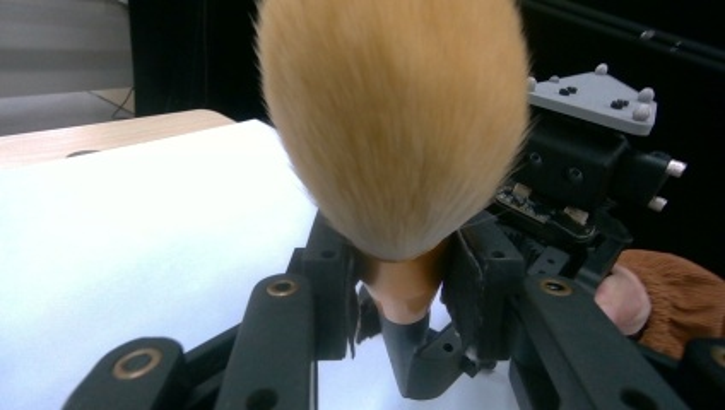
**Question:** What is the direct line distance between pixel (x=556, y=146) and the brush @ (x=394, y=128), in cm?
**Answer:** 13.3

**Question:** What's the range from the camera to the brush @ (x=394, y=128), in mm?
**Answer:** 55

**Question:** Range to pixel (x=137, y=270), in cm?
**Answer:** 28.3

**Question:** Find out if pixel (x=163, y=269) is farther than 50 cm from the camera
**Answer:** No

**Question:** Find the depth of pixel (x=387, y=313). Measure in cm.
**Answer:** 9.6

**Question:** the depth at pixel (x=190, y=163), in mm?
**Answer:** 437

